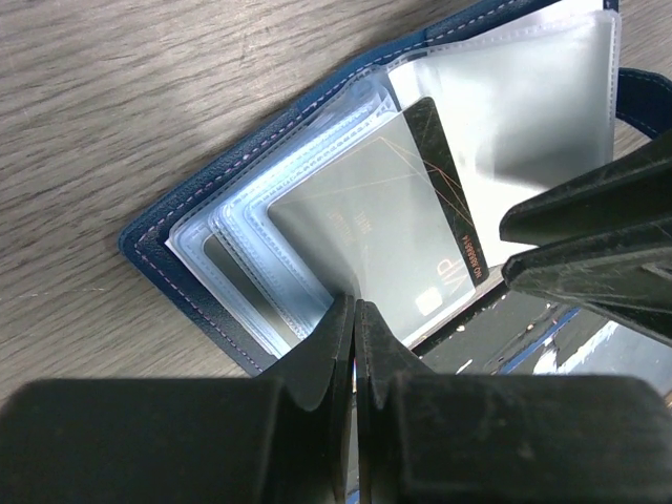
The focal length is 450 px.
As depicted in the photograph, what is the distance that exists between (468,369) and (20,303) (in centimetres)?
20.4

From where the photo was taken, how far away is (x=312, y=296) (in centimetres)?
13.9

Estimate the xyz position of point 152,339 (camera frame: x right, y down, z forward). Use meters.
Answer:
(-0.052, 0.025, 0.131)

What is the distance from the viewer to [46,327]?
0.114m

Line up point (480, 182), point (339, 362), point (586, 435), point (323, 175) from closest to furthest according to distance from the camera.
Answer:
point (586, 435), point (339, 362), point (323, 175), point (480, 182)

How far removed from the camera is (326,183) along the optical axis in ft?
0.398

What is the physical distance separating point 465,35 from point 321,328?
0.320 ft

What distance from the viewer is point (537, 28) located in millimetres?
131

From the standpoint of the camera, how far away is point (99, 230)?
0.366 feet

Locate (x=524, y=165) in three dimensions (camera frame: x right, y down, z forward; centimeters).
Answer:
(6.4, -2.9, 15.0)

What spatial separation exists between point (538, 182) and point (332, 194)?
0.079 m

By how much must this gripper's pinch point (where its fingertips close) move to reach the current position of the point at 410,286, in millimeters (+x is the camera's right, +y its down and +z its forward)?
(21, -7, 7)

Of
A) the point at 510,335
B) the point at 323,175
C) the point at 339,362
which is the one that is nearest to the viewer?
the point at 339,362

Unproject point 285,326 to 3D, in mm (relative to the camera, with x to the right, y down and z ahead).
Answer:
(-15, 23, 141)

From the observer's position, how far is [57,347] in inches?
4.62

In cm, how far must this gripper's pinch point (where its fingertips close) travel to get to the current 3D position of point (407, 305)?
2.4

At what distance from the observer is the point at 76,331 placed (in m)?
0.118

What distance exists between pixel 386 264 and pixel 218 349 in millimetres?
60

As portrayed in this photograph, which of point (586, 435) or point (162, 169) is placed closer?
point (586, 435)

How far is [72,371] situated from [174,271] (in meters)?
0.038

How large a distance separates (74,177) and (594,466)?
0.365 ft

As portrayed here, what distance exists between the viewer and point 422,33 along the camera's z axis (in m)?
0.134

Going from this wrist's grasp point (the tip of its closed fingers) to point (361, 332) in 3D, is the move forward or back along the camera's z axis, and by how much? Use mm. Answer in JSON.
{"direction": "back", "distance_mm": 39}

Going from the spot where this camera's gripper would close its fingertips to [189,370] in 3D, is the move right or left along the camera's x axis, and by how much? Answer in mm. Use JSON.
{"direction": "left", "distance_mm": 50}

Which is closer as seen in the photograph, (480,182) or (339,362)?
(339,362)

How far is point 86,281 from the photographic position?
0.377 feet

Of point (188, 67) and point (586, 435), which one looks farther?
point (188, 67)
